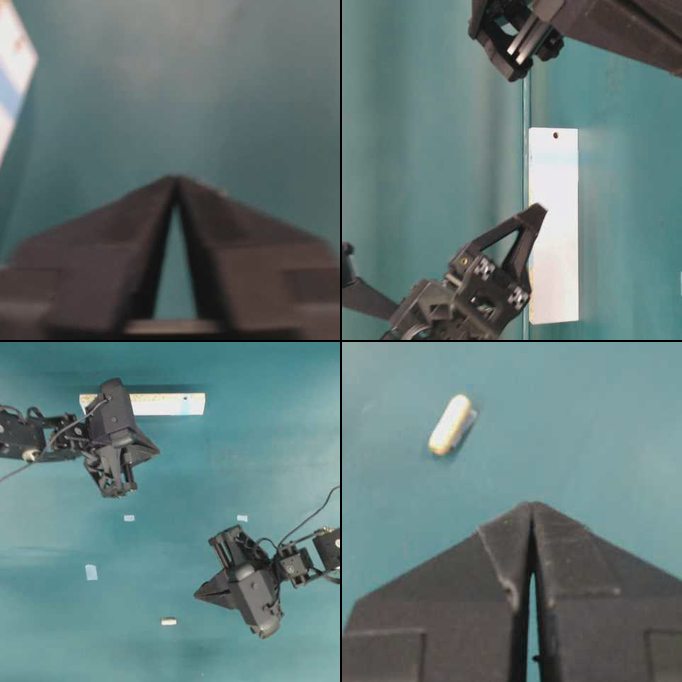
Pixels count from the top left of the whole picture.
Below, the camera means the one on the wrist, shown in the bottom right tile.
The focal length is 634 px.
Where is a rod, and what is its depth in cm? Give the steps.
Position in the image: (452, 424)
Opposite edges: (438, 454), (468, 399)
Size in the image = sqrt((468 - 438)^2 + (454 - 399)^2) = 63 px
Actual size: about 2.4 cm
Distance = focal length * actual size / size in the image = 634 * 2.4 / 63 = 24.2 cm
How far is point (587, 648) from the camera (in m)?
0.075
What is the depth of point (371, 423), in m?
0.231
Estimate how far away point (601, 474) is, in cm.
24.1
